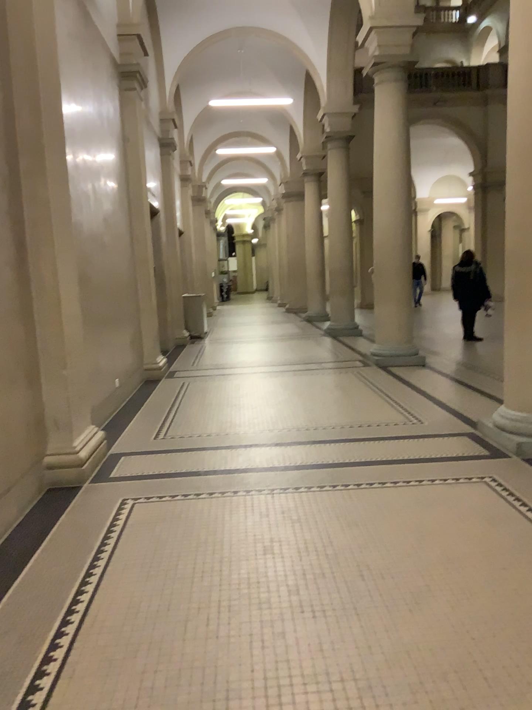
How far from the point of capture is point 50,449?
13.2 ft

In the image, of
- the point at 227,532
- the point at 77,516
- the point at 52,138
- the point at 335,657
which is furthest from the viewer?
the point at 52,138

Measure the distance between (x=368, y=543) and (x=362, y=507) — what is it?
463 mm

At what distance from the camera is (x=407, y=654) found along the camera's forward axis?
2125 millimetres

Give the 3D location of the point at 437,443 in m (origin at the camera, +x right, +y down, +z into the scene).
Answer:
(1.34, 0.75, 4.57)

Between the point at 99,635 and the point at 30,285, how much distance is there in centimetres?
230

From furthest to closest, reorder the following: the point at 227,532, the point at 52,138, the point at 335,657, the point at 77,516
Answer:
the point at 52,138 → the point at 77,516 → the point at 227,532 → the point at 335,657

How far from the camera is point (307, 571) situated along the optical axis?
2746 mm

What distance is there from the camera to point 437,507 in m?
3.40

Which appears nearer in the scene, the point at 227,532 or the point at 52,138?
the point at 227,532

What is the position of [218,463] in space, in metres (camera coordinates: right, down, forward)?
(-0.34, 0.86, 4.37)

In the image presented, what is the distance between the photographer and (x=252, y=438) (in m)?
4.93

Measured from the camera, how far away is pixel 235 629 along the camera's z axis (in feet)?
7.61

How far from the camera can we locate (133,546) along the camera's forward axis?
308cm

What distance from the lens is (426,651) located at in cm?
213

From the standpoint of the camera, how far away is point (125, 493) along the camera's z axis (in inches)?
151

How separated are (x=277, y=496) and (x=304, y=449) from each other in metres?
0.95

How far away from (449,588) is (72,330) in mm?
2981

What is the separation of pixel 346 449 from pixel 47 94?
10.9 ft

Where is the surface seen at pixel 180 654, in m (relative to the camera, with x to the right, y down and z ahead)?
(-0.31, 1.14, 2.19)

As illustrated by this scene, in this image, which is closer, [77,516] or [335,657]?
[335,657]

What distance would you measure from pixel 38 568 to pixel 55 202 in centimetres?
238

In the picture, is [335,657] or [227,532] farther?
[227,532]
